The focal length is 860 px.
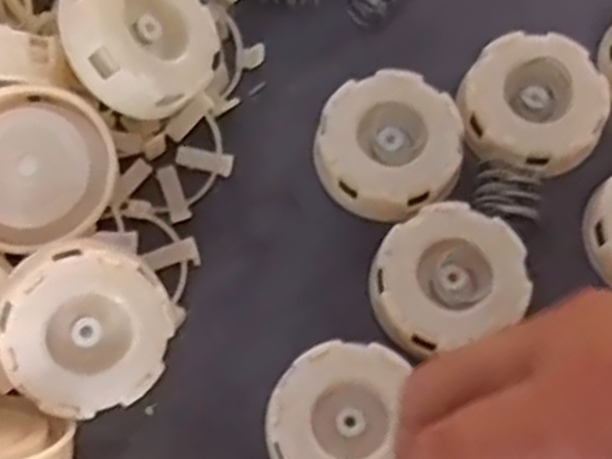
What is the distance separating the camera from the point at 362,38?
41.6cm

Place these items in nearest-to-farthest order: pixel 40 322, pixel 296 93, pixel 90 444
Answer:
pixel 40 322 < pixel 90 444 < pixel 296 93

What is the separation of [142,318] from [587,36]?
0.254 m

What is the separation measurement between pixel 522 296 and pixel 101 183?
18.0 cm

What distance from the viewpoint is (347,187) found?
0.383m

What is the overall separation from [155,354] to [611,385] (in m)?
0.188

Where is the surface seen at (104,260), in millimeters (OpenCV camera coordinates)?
(-77, 12, 328)

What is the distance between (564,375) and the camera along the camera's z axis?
0.213 meters

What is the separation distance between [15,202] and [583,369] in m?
0.232

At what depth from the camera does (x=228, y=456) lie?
353 mm

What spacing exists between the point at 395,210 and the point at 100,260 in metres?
0.130

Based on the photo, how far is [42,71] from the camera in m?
0.348

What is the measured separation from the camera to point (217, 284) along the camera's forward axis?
14.86 inches

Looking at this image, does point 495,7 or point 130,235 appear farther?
point 495,7

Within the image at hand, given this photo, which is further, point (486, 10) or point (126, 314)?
point (486, 10)

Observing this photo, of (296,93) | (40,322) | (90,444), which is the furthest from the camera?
(296,93)

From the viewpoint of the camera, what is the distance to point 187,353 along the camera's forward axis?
370 millimetres

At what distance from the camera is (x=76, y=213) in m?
0.350

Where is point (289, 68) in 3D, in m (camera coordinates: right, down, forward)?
(-0.008, -0.077, 0.411)

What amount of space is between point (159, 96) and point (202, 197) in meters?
0.057

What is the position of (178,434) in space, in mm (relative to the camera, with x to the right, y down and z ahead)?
(-53, 85, 358)

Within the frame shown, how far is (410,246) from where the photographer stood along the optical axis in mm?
363
